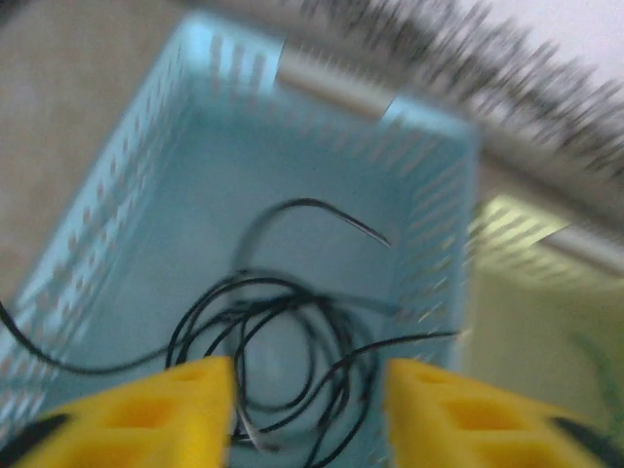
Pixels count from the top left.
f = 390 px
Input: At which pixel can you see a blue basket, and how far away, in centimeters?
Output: (439,224), 25.7 cm
